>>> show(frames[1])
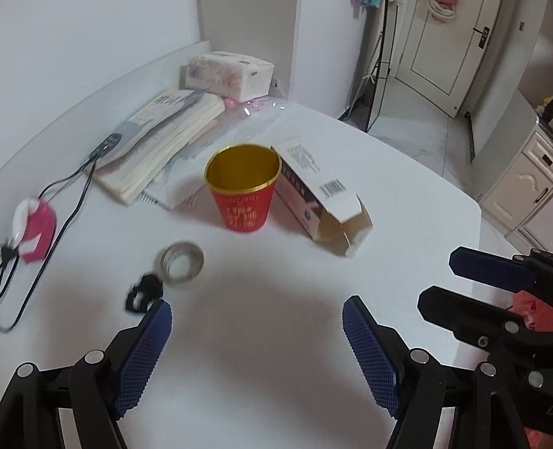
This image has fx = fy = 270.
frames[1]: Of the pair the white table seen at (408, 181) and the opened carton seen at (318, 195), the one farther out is the white table.
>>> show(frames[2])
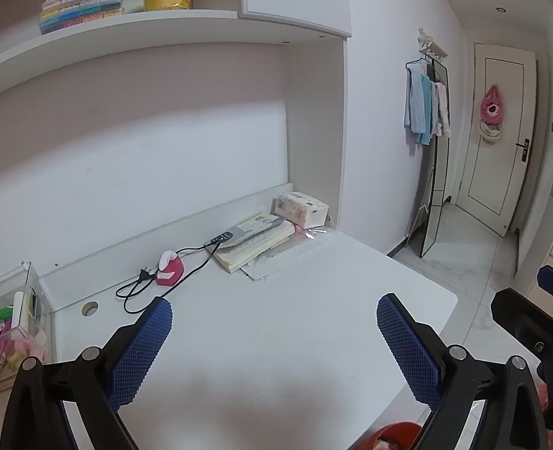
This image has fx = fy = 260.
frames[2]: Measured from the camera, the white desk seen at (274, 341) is 421 mm away.
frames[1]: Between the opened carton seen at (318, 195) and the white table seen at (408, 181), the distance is 200 mm.
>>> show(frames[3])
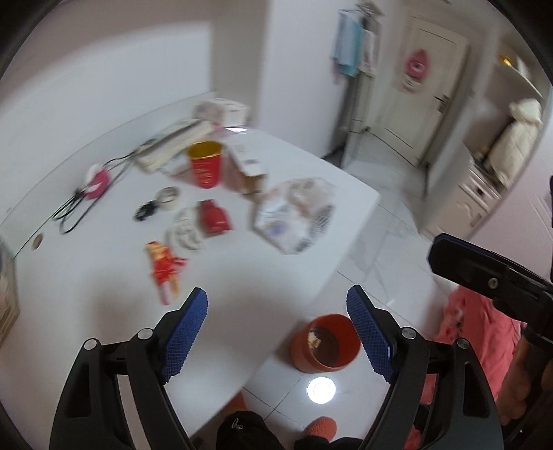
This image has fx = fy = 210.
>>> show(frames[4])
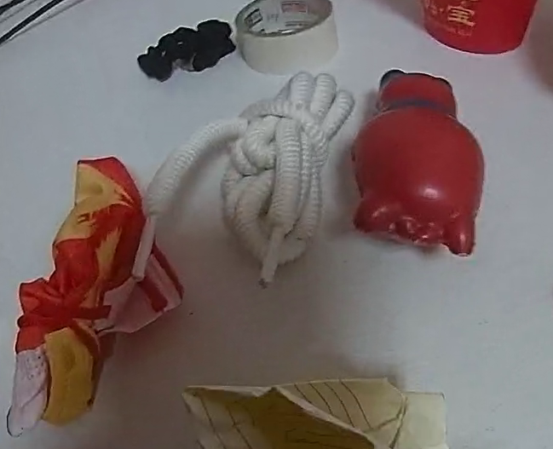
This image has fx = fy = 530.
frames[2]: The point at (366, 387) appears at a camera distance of 327 mm.
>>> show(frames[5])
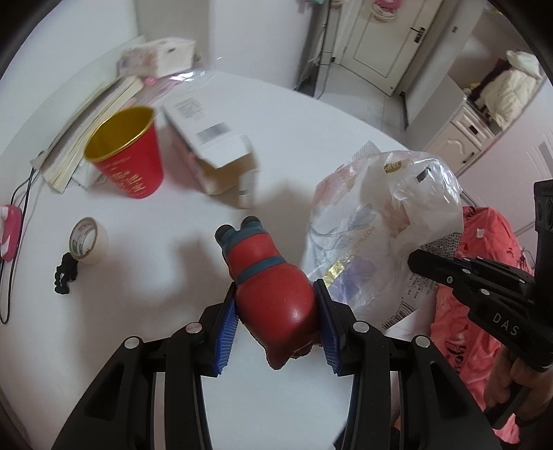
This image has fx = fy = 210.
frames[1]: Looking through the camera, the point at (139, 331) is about 81 mm away.
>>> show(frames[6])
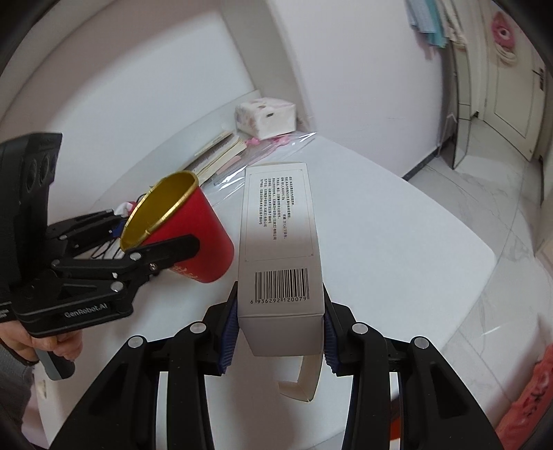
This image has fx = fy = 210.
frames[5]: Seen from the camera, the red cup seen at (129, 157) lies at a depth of 138 mm.
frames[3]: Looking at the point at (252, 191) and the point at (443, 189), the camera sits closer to the point at (252, 191).
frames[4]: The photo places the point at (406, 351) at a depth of 148 mm.
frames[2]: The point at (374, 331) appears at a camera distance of 423 mm.
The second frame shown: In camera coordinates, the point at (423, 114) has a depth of 1134 mm.
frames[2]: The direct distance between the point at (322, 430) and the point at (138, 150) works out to 626 mm.
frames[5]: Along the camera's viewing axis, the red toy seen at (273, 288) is 96 mm out.
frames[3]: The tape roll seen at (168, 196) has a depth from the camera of 357 mm.
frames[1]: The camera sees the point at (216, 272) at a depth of 266 mm.
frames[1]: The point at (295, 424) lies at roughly 188 mm from the camera.
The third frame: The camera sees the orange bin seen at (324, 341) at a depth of 885 mm.
